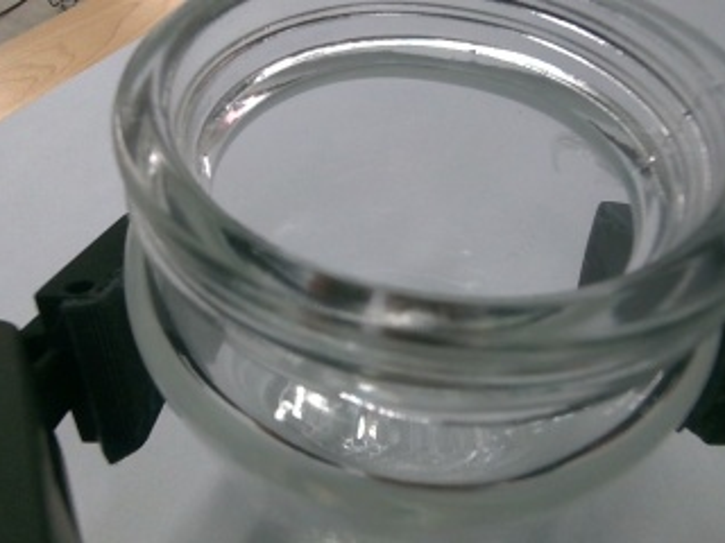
1. Between the surface at 46,127 and the surface at 143,460, which is at greater depth?
The surface at 46,127
2. Does the gap between the lens and the surface at 171,498 exceed 20 cm?
No
3. Please tell me the depth of the surface at 21,177 as seen from the camera.
19.2 cm
4. Let me know the depth of the surface at 229,514.
12.0 cm
